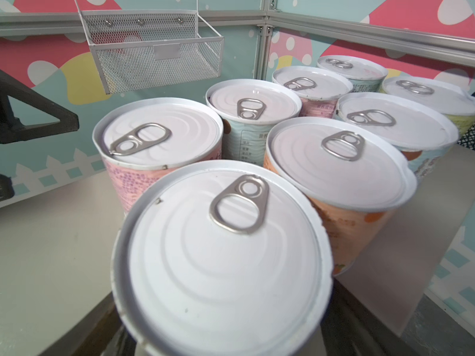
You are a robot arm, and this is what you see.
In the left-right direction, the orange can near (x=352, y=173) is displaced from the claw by 6.2 cm to the right.
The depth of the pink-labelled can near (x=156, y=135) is 11.7 cm.
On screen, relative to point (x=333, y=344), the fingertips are higher.
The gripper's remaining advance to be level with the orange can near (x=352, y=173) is 2.6 cm.
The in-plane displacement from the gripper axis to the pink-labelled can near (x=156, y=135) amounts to 4.1 cm to the left and 5.2 cm up.
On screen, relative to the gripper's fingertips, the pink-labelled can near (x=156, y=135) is higher.
